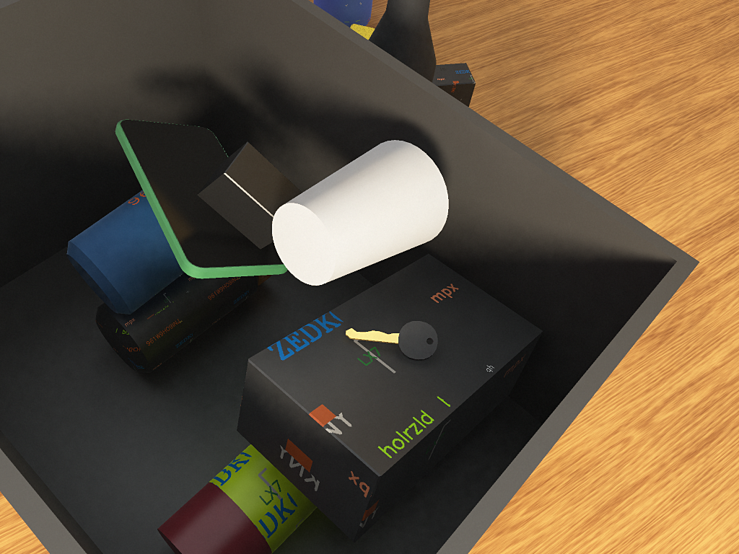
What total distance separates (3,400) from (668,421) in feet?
1.654

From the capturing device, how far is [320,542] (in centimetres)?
45.9

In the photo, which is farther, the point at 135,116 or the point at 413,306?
the point at 135,116

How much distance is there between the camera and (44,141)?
486 millimetres

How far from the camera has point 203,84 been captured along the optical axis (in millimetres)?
574

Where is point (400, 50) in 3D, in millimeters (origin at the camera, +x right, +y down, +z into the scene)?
(23, -171, 512)

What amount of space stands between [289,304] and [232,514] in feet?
0.645

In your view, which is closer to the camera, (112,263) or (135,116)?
(112,263)

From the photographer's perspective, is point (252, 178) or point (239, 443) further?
point (239, 443)

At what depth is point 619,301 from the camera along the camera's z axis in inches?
15.39

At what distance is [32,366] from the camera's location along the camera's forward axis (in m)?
0.508

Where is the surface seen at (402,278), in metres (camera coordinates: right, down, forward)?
(0.022, 0.001, 0.453)

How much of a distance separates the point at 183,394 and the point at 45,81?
23.8 centimetres

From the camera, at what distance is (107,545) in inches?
17.48

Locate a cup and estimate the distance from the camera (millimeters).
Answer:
(362, 213), 355 millimeters

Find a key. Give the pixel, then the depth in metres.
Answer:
(405, 339), 0.396 metres

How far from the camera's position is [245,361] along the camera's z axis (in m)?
0.529

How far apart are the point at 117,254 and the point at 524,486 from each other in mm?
327

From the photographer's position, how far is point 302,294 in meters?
0.568
